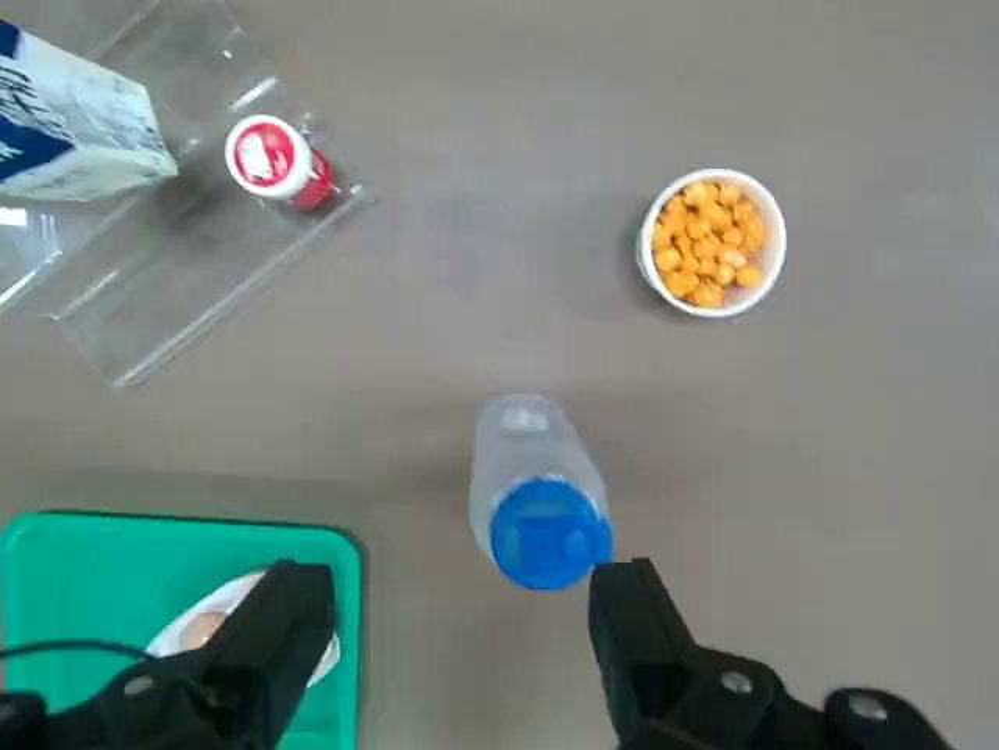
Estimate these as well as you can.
will need to grip the small red-capped jar at x=272, y=163, how wide is it
5.3 cm
how long is the thing, the small red-capped jar at x=272, y=163
8.2 cm
Where along the depth axis is the milk carton at x=81, y=139, counting from the camera?
35.5 cm
Give an estimate of the distance between the small red-capped jar at x=272, y=163 and the milk carton at x=81, y=139.
11.2 cm
Could you estimate how far the small red-capped jar at x=272, y=163 is from the camera?
42.6 cm
